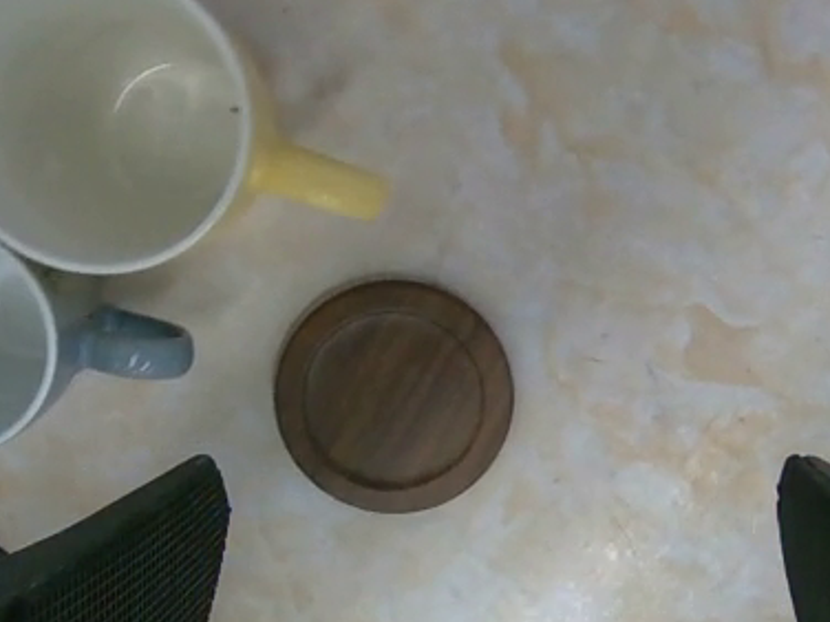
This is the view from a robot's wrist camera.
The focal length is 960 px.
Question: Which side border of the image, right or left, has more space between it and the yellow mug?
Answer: Right.

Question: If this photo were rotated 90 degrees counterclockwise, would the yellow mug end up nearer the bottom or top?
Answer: Bottom.

